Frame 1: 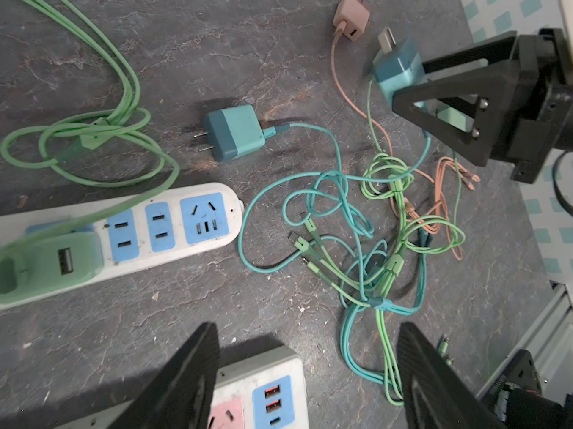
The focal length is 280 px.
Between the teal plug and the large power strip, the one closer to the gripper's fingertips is the large power strip.
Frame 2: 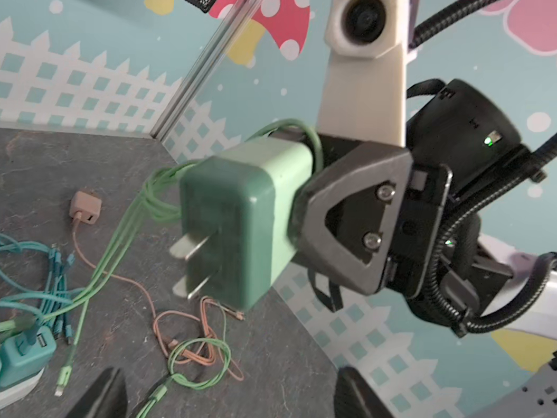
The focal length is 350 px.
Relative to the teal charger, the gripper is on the right.
